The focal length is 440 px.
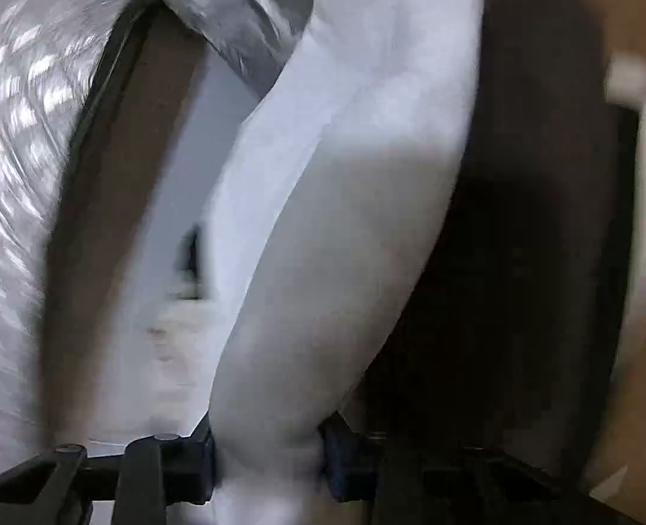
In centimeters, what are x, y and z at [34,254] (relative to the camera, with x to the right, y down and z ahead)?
(-36.6, -2.0, 49.7)

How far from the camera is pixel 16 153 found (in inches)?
18.13

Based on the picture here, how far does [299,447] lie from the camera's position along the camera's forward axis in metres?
0.107

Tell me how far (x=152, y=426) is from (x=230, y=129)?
0.560 metres

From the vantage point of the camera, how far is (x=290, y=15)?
2.405 ft

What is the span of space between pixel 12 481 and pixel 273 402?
0.215 ft

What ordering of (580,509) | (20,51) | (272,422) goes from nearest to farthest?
1. (580,509)
2. (272,422)
3. (20,51)

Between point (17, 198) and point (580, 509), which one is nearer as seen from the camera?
point (580, 509)

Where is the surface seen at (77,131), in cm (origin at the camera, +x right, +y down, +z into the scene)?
(-30.1, -17.5, 49.5)

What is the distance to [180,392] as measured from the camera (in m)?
0.478

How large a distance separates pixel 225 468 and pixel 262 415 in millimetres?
17

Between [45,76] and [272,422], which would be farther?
[45,76]

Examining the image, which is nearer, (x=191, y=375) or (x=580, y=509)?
(x=580, y=509)

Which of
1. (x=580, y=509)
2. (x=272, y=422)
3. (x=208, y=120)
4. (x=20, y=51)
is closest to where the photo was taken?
(x=580, y=509)

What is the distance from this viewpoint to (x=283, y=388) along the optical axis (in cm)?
11.0

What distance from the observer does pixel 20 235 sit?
48.2cm

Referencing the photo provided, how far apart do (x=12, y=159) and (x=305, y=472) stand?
1.814 feet

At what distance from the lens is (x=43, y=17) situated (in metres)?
0.455

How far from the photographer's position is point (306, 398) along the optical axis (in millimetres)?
110

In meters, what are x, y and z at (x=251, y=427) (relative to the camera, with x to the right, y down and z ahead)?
(-0.018, 0.042, 0.108)

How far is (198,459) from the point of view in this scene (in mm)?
91

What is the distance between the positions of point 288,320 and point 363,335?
0.019 meters

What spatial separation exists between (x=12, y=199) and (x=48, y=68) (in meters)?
0.177
